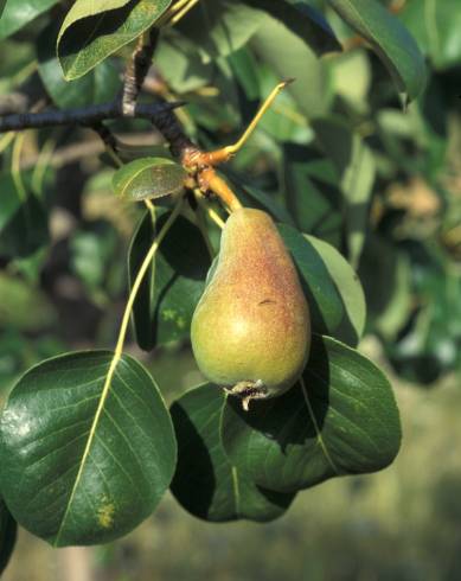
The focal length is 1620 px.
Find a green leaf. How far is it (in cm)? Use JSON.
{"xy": [317, 425], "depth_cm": 67.4}
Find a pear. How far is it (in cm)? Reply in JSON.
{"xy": [253, 312], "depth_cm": 59.7}
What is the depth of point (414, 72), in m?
0.702
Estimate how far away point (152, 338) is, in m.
0.726
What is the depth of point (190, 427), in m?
0.705
